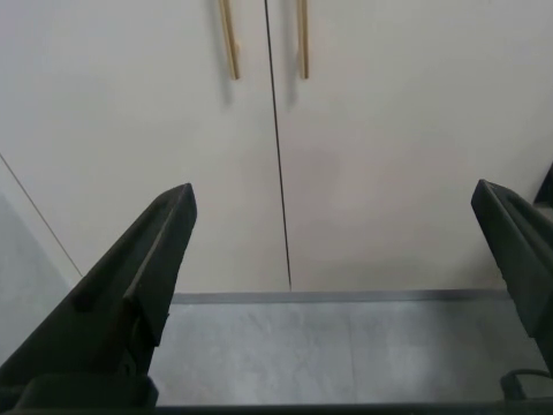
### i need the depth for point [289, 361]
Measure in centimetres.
The depth is 72.2 centimetres.

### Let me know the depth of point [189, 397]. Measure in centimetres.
Roughly 69.6 centimetres.

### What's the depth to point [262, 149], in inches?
Around 19.6 inches.

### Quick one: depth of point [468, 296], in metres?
Its depth is about 0.762 metres.

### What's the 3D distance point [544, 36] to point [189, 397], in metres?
About 0.769 metres.

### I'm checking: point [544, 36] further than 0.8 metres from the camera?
No.

